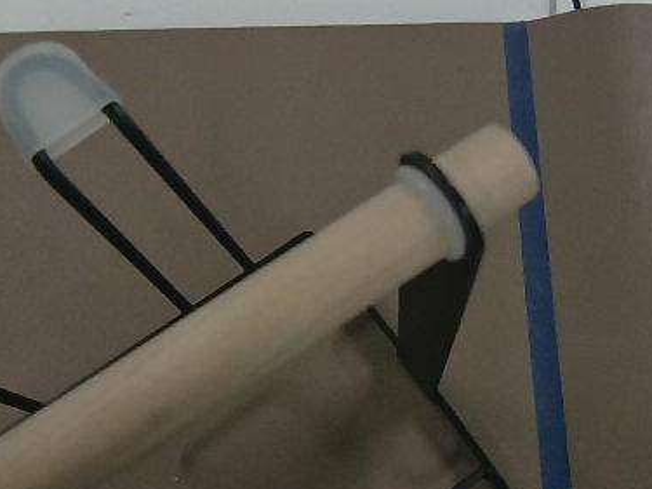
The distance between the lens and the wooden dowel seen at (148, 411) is 4.6 inches.
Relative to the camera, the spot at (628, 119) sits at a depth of 12.5 inches.
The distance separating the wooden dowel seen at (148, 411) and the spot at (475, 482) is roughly 7.2 inches.
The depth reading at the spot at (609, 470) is 10.9 inches.
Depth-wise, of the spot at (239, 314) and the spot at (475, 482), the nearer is the spot at (239, 314).
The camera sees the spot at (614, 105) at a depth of 12.6 inches.
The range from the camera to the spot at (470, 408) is 11.3 inches.
